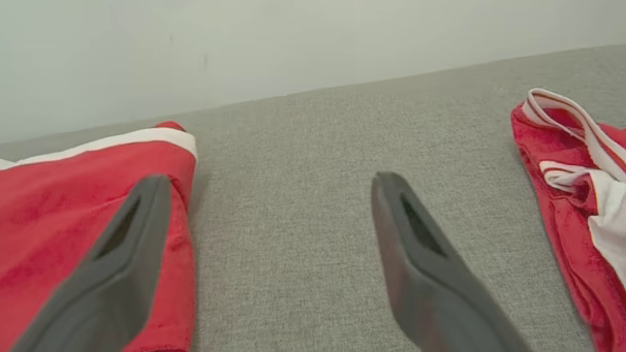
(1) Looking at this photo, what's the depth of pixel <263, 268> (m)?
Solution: Roughly 0.274 m.
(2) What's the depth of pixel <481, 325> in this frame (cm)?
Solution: Roughly 7.4 cm.
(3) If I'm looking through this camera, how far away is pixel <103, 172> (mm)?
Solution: Roughly 289 mm.
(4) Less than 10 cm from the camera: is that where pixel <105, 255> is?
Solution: Yes.
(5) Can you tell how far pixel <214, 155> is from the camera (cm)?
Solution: Roughly 38.4 cm.
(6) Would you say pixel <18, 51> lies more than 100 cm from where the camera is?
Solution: No.
